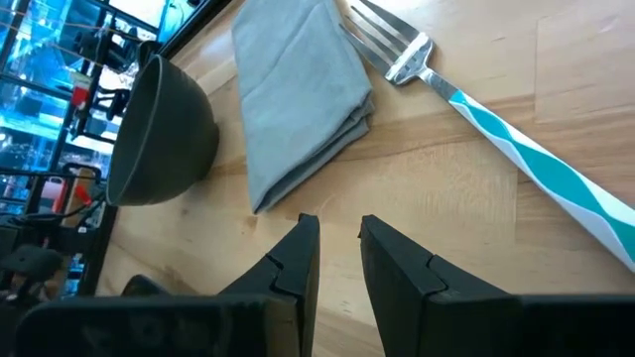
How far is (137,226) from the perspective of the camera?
478 millimetres

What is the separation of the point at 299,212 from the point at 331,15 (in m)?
0.129

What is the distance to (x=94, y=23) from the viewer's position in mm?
3593

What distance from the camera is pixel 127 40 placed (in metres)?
3.764

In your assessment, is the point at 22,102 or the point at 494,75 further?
the point at 22,102

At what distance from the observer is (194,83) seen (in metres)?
0.305

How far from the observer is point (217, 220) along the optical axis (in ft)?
0.939

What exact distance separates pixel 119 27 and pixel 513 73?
15.247ft

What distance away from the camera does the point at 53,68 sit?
132.54 inches

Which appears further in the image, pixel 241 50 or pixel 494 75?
pixel 241 50

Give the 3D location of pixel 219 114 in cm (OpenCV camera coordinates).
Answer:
(-10.2, -6.6, 34.4)

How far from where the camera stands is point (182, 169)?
28.3 centimetres

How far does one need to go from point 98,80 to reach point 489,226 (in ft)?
14.443

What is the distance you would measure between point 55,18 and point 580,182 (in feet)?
15.311

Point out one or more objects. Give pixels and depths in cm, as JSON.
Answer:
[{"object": "grey napkin", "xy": [299, 99], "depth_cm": 21.8}, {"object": "fork", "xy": [496, 140], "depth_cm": 11.6}]

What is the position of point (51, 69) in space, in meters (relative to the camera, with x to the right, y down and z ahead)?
(-2.776, -1.115, 3.355)

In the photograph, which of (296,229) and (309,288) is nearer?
(309,288)

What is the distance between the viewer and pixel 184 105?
27.6 centimetres
